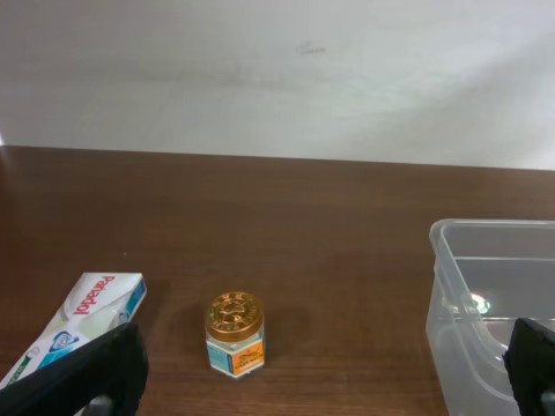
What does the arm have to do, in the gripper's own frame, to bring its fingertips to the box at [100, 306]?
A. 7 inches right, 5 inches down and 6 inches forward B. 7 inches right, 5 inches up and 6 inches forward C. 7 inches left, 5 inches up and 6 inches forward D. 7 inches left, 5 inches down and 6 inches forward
D
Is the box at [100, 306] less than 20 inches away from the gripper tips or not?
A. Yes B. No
A
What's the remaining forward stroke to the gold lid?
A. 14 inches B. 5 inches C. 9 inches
B
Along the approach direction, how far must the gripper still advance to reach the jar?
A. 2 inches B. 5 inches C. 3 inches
B
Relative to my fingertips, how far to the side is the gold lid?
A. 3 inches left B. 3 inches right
A
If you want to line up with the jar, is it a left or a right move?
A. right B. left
B
